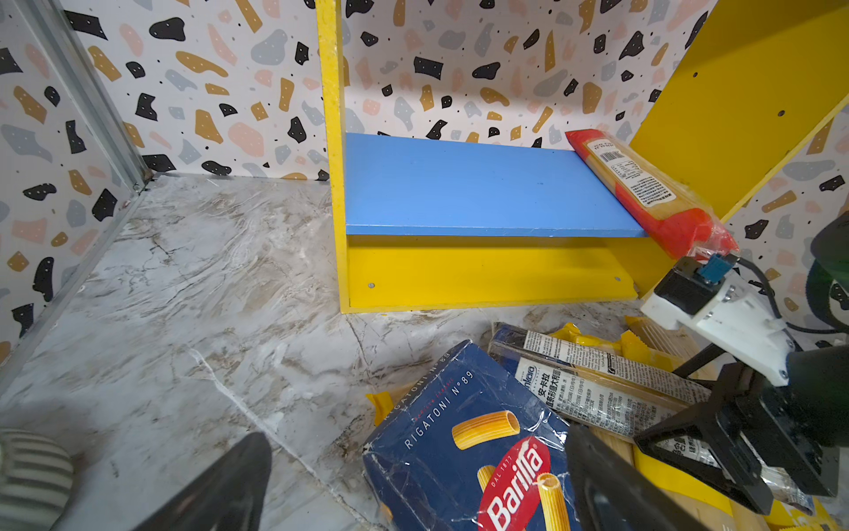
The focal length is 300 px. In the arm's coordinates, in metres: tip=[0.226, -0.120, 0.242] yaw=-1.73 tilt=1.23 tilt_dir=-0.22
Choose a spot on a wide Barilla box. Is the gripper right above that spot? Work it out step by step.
Wide Barilla box: pixel (459, 450)
Going straight down, the gripper lands: below the picture
Error right in the picture ~ 0.058 m
Error up in the picture ~ 0.043 m
Picture right, in the arm's axes = (cos(yaw), sin(yaw)) = (cos(-1.73), sin(-1.73)) = (-0.159, -0.987)
Picture up, in the arm's axes = (-sin(yaw), cos(yaw)) = (0.987, -0.159)
Move = error right * picture right + error up * picture up = 0.058 * (-0.159, -0.987) + 0.043 * (0.987, -0.159) = (0.033, -0.064) m
New position = tip + move = (0.226, -0.120) + (0.033, -0.064) = (0.259, -0.184) m
Length of the move = sqrt(0.033**2 + (-0.064)**2) = 0.072 m
Lined up (within 0.02 m)? 0.072 >= 0.02, so no
